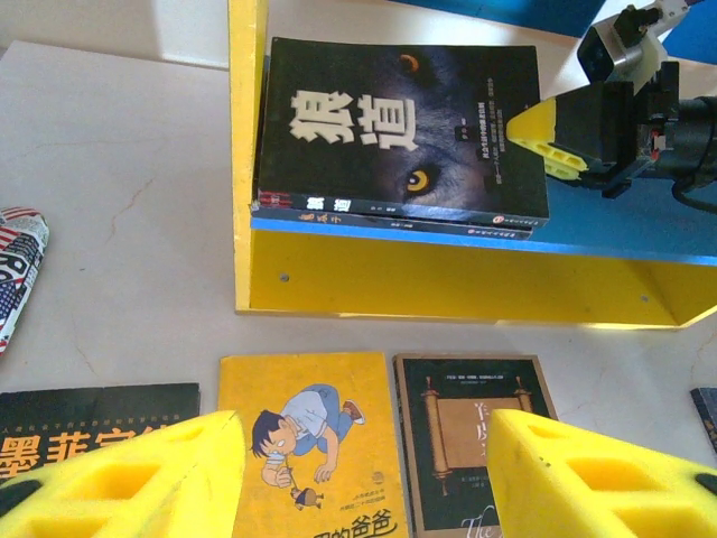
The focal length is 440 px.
Guess how far the spot at (439, 490) is from the lens.
1) 56.8 inches 2) 13.7 inches 3) 27.9 inches 4) 6.8 inches
2)
Guess how far the spot at (621, 409) is from the lens.
1) 10.5 inches 2) 17.3 inches
2)
Guess how far the spot at (658, 157) is from the lens.
1) 11.3 inches 2) 6.2 inches
1)
Guess how far the spot at (28, 458) is from the lens.
1) 7.1 inches 2) 19.9 inches 3) 11.9 inches 4) 4.2 inches
3)
